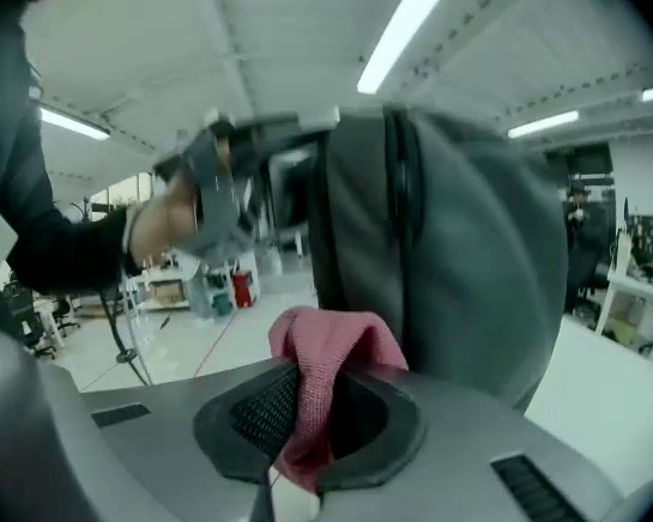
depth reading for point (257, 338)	1.8 m
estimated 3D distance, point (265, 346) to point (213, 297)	1.2 m
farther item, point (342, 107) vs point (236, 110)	Point (342, 107)
